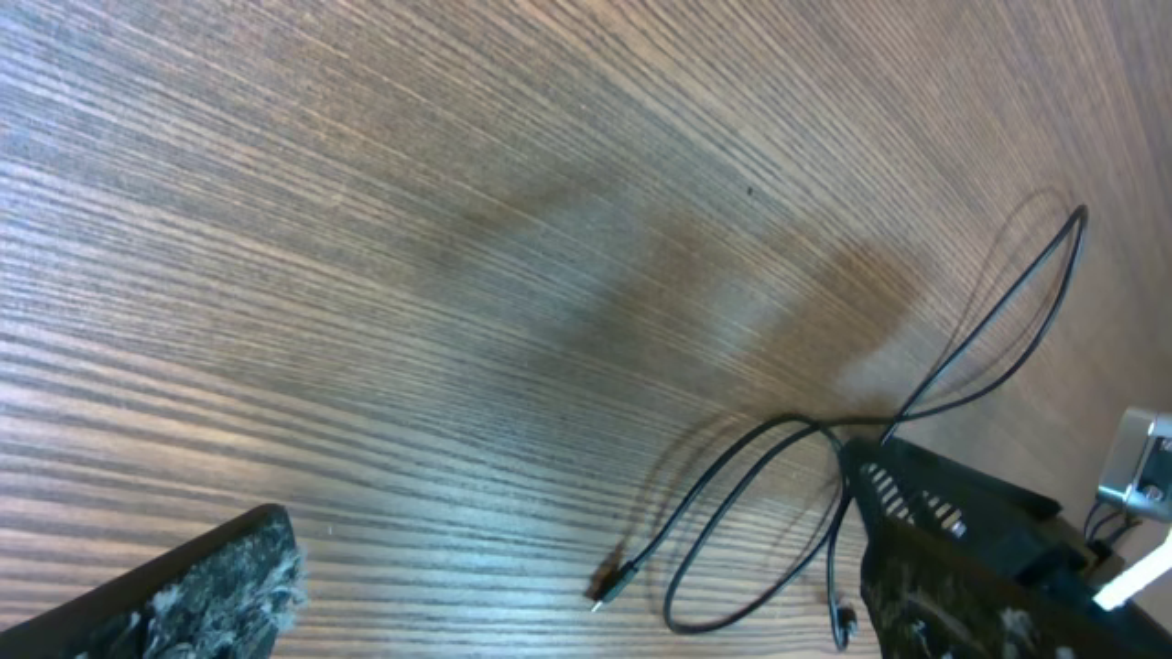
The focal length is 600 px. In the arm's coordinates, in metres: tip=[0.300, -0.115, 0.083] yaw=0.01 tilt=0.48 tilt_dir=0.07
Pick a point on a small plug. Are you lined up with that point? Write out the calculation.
Small plug: pixel (616, 579)
Going straight down, the gripper lands at: (428, 320)
Gap right in the image ~ 0.071 m
Gap up in the image ~ -0.142 m
Image right, in the arm's axes = (cos(yaw), sin(yaw)) = (cos(0.01), sin(0.01)) = (1.000, 0.010)
Image up, in the arm's axes = (-sin(yaw), cos(yaw)) = (-0.010, 1.000)
Move = gap right * image right + gap up * image up = 0.071 * (1.000, 0.010) + (-0.142) * (-0.010, 1.000) = (0.072, -0.141) m
Target = tip + move = (0.300, -0.115) + (0.072, -0.141) = (0.372, -0.256) m
Length of the move = sqrt(0.072**2 + (-0.141)**2) = 0.158 m
Lined up (within 0.02 m)? 0.158 >= 0.02, so no
